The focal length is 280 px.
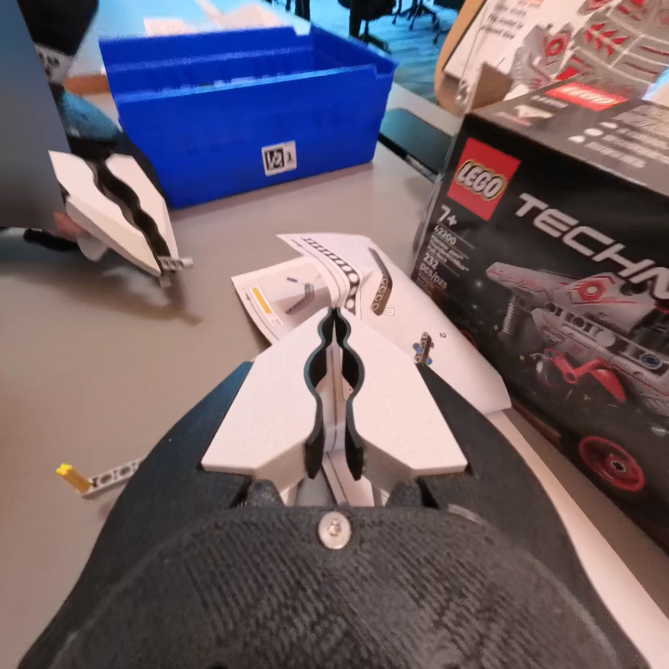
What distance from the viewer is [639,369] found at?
0.122 meters

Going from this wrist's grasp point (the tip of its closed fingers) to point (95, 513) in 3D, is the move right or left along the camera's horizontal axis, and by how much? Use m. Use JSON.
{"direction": "left", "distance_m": 0.132}

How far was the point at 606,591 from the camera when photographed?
0.142 meters

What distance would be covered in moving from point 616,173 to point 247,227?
28.6 cm

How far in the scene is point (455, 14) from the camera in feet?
13.500

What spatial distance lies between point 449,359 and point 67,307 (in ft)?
1.001

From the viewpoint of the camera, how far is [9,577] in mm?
140

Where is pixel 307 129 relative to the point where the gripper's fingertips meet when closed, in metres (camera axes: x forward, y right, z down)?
(0.159, -0.030, -0.213)

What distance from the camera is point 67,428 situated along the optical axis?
0.181m

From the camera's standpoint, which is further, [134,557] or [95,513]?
[95,513]

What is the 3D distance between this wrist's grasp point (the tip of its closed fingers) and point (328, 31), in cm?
45.3

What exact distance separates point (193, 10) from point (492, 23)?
1069 mm

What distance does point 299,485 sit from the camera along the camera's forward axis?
166 mm

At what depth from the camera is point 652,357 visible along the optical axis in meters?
0.116

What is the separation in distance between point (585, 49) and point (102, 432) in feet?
1.331

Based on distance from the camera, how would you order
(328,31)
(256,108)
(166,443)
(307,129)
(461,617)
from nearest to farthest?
1. (461,617)
2. (166,443)
3. (256,108)
4. (307,129)
5. (328,31)

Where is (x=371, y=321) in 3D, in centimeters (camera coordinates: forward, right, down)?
(16.2, 2.1, -0.7)

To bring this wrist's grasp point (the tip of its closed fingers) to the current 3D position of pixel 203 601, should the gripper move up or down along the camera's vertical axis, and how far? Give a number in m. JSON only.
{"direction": "down", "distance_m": 0.054}

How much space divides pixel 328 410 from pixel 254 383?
0.073 metres

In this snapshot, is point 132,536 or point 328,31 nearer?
point 132,536

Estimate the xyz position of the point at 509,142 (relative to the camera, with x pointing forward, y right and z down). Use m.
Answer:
(0.124, 0.077, -0.084)

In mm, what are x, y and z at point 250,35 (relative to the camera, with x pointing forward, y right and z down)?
(377, -113, -402)

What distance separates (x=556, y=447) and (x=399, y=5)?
5309 mm

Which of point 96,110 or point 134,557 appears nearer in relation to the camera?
point 134,557

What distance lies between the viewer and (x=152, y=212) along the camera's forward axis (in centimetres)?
21.1

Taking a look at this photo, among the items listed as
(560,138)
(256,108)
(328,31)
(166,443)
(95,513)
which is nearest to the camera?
(166,443)

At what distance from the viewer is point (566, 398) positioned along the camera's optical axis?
15.8 centimetres
